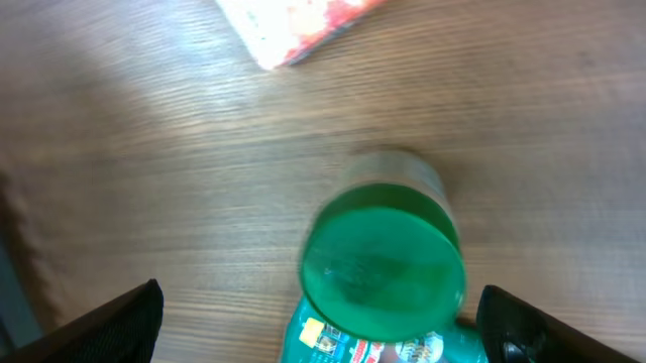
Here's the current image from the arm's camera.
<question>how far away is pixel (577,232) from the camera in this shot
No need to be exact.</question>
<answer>19cm.</answer>
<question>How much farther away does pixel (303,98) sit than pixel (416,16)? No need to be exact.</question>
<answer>3cm.</answer>
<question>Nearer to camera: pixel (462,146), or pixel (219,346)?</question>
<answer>Pixel (462,146).</answer>
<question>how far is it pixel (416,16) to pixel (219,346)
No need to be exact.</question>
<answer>30cm.</answer>
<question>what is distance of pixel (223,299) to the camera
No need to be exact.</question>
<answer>27cm.</answer>
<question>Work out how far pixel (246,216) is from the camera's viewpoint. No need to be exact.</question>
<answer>24cm.</answer>
